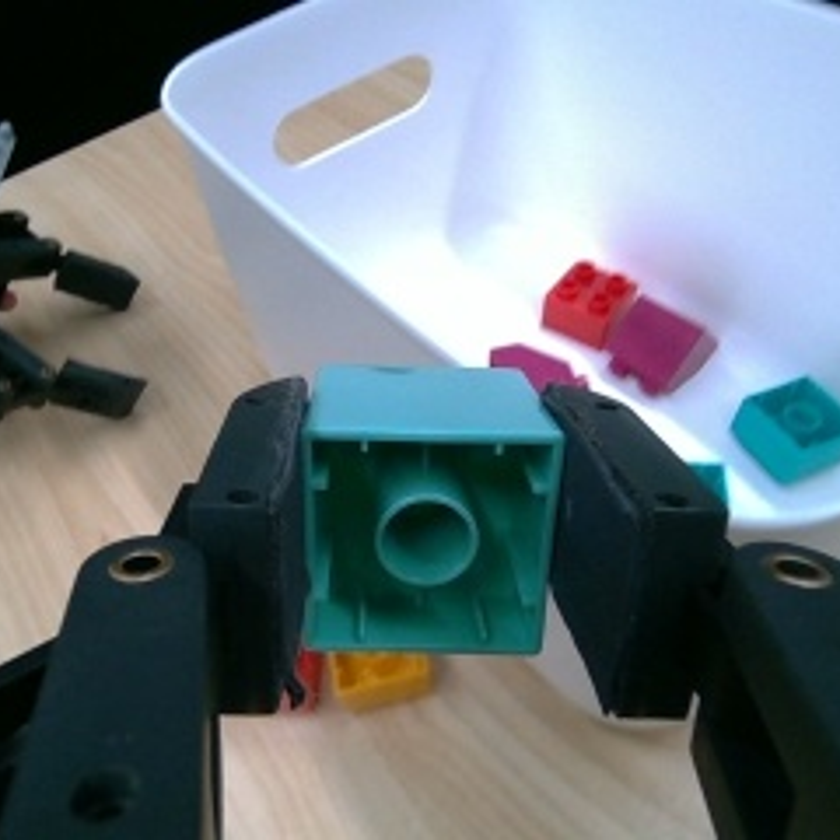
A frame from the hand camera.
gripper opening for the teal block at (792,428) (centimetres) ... 3.7
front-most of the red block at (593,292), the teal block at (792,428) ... teal block
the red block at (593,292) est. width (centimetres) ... 3.3
